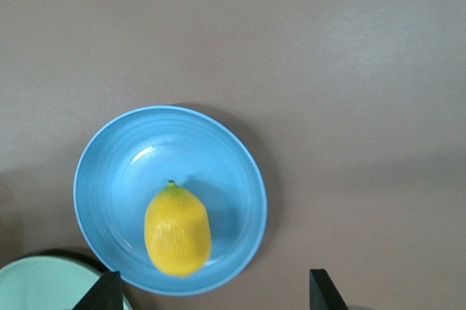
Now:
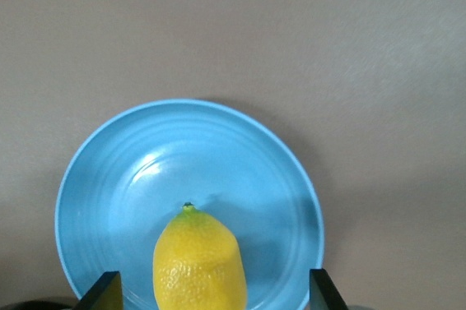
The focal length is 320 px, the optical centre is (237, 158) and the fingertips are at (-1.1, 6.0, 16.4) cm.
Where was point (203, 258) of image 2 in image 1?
[179, 219]
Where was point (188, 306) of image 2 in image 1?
[168, 250]
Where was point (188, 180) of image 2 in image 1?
[172, 163]
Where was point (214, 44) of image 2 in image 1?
[195, 63]
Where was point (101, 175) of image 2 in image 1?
[108, 157]
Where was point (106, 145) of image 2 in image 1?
[112, 135]
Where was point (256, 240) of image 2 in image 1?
[221, 209]
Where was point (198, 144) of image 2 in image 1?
[180, 137]
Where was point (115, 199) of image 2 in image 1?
[118, 175]
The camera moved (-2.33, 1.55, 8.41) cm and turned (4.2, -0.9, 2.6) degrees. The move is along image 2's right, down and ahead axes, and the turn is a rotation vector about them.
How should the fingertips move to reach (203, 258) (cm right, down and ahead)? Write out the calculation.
Same point in image 1: (179, 219)
Lens distortion: small
Without the rotation = (179, 219) rotated by (-4.2, 0.9, -2.6) degrees = (187, 246)
Parallax in x = 187 - 203 = -16 px
Pixels from centre = 187 - 237 = -50 px
Depth = (focal length × move right - pixels from centre × move ahead) / parallax = (320 × (-2.33) - (-50) × 8.41) / (-16) = (-745.6 - (-420.5)) / (-16) = -325.1 / (-16) = 20.3 cm
Right of the camera = (x - centre x) × depth / focal length = (203 - 237) × 20.3 / 320 = -2.2 cm
Down from the camera = (y - centre y) × depth / focal length = (258 - 158) × 20.3 / 320 = 6.3 cm
Offset = (right, down, depth) - fingertips = (-2.2, 6.3, 20.3) - (-1.1, 6.0, 16.4) = (-1.1, 0.3, 3.9) cm
If I closed now, would that point be between the fingertips? no
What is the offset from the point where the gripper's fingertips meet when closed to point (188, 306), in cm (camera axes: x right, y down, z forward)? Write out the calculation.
Same point in image 1: (168, 250)
Lens distortion: small
Without the rotation = (168, 250) rotated by (-4.2, 0.9, -2.6) degrees = (176, 279)
Parallax in y = 279 - 306 = -27 px
Pixels from centre = 279 - 158 = 121 px
Depth = (focal length × move down - pixels from centre × move ahead) / parallax = (320 × 1.55 - 121 × 8.41) / (-27) = (496 - 1017.61) / (-27) = -521.61 / (-27) = 19.3 cm
Right of the camera = (x - centre x) × depth / focal length = (188 - 237) × 19.3 / 320 = -3.0 cm
Down from the camera = (y - centre y) × depth / focal length = (306 - 158) × 19.3 / 320 = 8.9 cm
Offset = (right, down, depth) - fingertips = (-3.0, 8.9, 19.3) - (-1.1, 6.0, 16.4) = (-1.9, 2.9, 2.9) cm
If I closed now, would that point be between the fingertips? no
